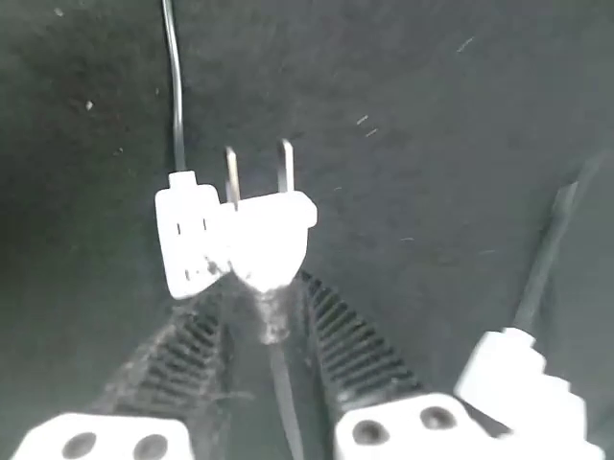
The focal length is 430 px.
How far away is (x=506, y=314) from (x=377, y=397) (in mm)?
238

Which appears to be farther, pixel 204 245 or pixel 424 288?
pixel 424 288

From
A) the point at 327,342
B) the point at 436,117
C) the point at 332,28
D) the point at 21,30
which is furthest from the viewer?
the point at 436,117

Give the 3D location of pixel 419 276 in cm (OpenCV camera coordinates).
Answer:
(7.2, 3.2, 26.5)

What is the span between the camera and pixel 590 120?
0.990 ft

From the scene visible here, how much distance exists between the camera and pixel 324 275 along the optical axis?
24.4 centimetres

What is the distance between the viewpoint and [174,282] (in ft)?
0.666

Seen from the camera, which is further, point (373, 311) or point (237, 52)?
point (373, 311)

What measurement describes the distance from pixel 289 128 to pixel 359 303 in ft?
0.350

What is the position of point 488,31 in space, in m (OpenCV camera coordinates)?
(0.115, -0.119, 0.269)

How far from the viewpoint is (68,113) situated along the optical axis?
199mm

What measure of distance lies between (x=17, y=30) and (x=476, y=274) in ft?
0.911

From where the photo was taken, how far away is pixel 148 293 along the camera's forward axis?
8.44 inches

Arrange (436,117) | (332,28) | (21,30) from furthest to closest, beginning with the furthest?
(436,117)
(332,28)
(21,30)

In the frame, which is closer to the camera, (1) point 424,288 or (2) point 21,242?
(2) point 21,242

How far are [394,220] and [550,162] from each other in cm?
12.3

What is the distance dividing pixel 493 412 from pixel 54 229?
273 millimetres

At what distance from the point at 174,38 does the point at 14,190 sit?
0.100 m

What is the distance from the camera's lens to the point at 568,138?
11.65 inches

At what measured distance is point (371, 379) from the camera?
0.088 metres

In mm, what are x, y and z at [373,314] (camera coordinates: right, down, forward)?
(42, 54, 256)

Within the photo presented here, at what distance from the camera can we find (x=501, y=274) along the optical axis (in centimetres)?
28.5

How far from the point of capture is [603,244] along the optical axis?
1.025 ft
